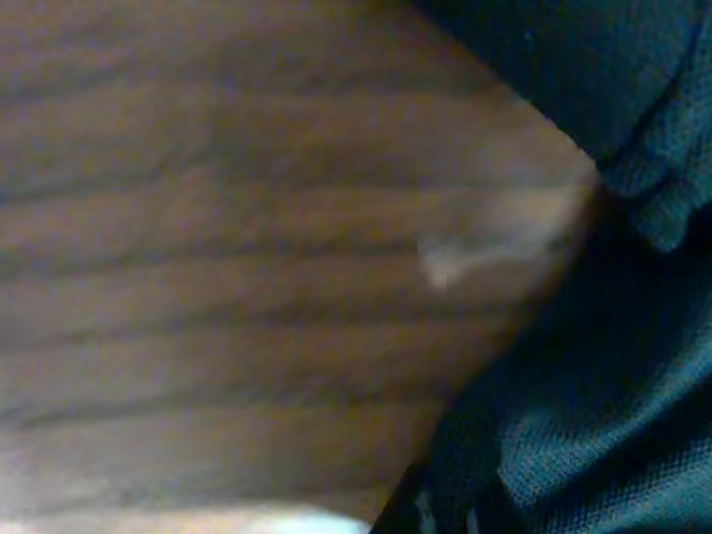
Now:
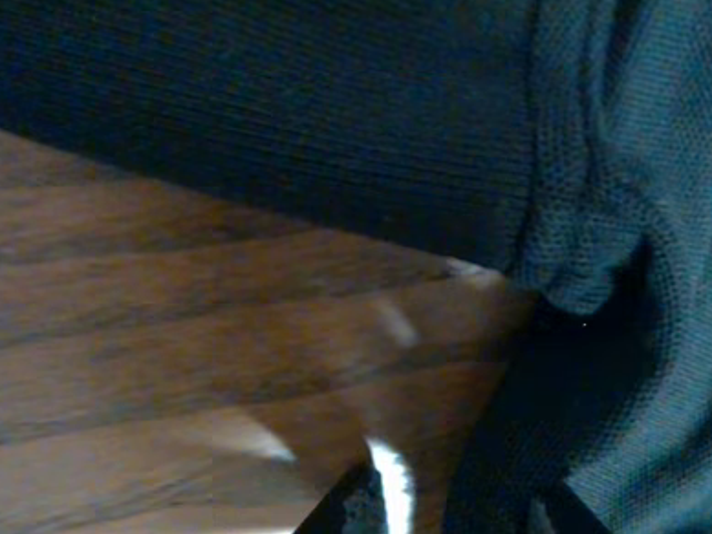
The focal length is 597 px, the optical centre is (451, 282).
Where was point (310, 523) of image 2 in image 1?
on the gripper
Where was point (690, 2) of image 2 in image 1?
out of view
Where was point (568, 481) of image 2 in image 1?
on the gripper
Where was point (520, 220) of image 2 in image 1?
moved
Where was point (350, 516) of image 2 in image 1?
on the gripper
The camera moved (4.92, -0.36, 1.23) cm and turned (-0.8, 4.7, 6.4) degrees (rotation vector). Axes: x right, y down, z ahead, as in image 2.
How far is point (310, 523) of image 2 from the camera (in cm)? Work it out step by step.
In image 1: it moves with the camera, so can't triangulate
Depth by eye ≈ 7.0 cm
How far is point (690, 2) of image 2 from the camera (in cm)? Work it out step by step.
In image 1: out of view, so can't triangulate
Depth by eye ≈ 8.9 cm
